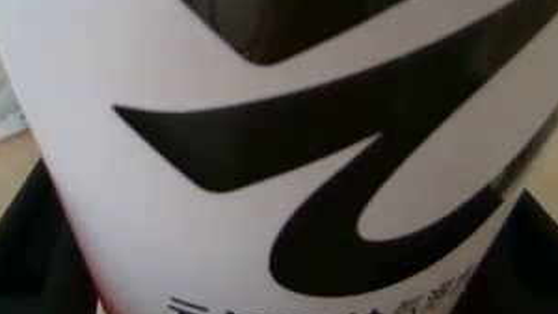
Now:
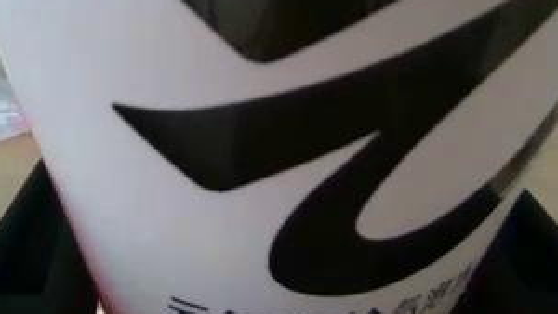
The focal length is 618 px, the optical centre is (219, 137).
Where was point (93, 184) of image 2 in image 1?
on the gripper
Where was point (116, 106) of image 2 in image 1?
on the gripper
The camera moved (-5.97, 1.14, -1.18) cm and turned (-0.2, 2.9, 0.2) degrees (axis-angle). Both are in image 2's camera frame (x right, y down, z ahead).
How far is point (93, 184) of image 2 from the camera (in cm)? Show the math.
In image 1: it moves with the camera, so can't triangulate
Estimated depth ≈ 6.8 cm
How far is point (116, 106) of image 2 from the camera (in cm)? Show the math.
In image 1: it moves with the camera, so can't triangulate
Estimated depth ≈ 5.8 cm
